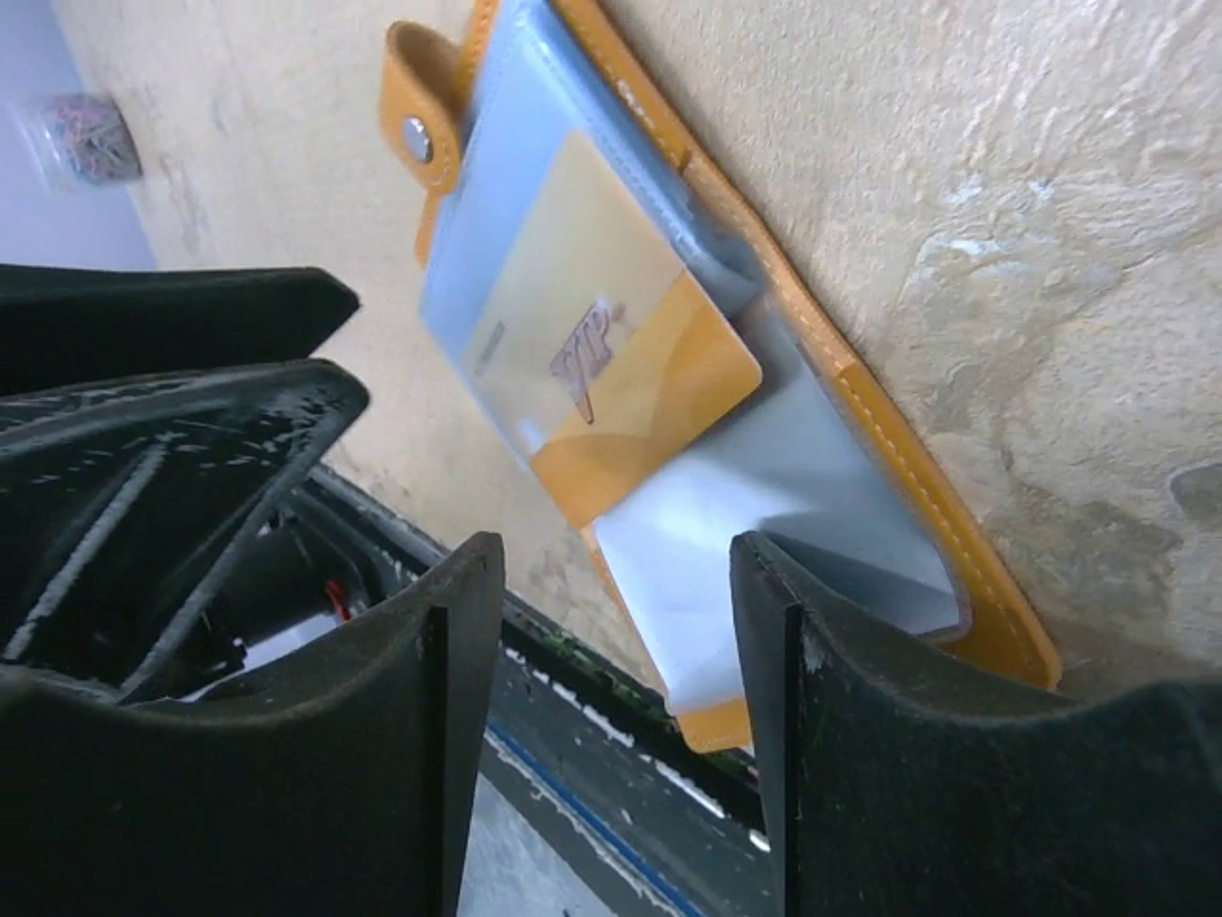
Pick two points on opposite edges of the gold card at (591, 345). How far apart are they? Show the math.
Physical size ≈ 5.6 cm
Edge pixels: (514, 242), (673, 455)
Size in the image = √((673 − 514)² + (455 − 242)²) = 266 px
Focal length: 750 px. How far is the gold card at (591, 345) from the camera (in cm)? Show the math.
Distance from the camera = focal length × physical size ÷ size in the image = 750 × 5.6 ÷ 266 = 15.8 cm
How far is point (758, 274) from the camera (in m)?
0.12
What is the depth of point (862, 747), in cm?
6.6
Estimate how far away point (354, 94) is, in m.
0.22
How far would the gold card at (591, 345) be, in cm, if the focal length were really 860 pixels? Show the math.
Distance from the camera = focal length × physical size ÷ size in the image = 860 × 5.6 ÷ 266 = 18.1 cm
